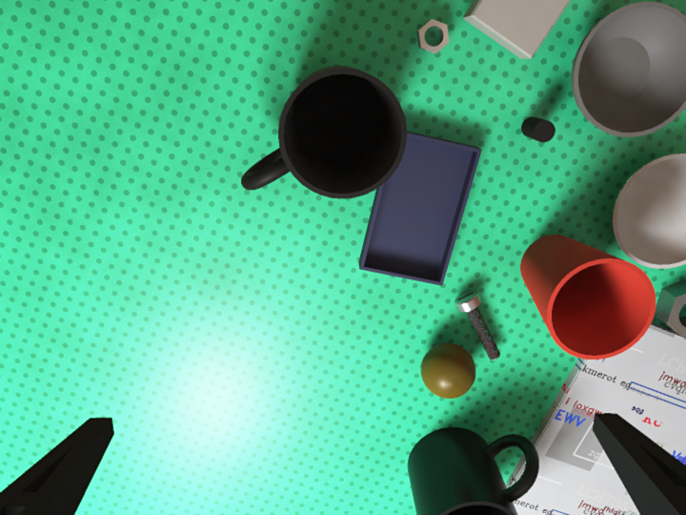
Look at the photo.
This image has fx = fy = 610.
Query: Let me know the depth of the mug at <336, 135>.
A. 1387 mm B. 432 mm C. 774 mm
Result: B
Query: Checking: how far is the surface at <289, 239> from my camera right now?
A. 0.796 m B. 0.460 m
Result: B
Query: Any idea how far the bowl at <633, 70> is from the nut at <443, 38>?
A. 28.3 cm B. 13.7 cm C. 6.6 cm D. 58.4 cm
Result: B
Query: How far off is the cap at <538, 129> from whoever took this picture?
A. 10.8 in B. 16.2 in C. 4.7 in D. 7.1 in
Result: B
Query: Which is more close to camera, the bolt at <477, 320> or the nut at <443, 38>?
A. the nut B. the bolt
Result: A
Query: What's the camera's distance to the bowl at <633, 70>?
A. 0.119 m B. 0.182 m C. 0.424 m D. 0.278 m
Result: C
